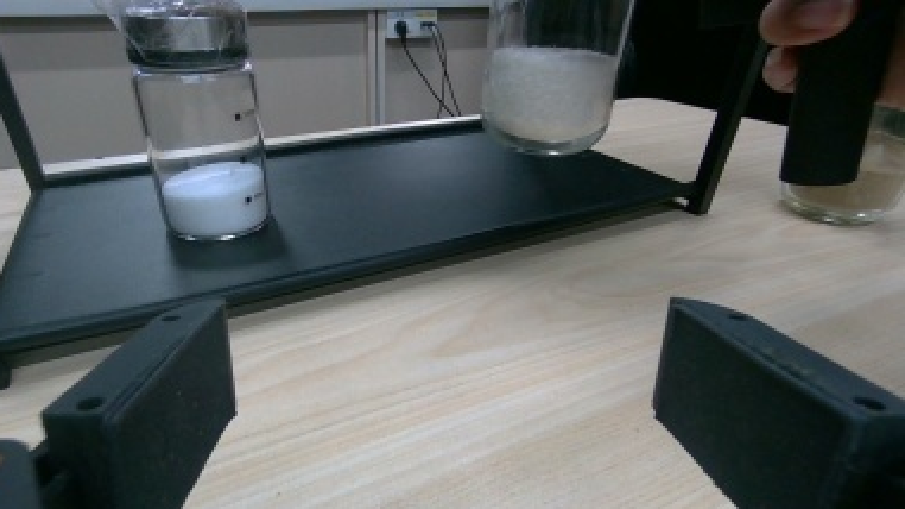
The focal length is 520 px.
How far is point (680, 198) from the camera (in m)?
0.34
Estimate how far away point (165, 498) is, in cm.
7.4
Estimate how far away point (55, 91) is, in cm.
131.7
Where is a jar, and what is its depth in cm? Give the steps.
Position in the image: (557, 41)
Edge pixels: (487, 68), (615, 80)
Apparent size = √((615 - 487)² + (80 - 68)²) = 129 px
Actual size ≈ 5.5 cm
Distance = focal length · actual size / apparent size = 520 · 5.5 / 129 = 22.2 cm
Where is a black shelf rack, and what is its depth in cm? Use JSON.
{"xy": [395, 200], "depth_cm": 32.0}
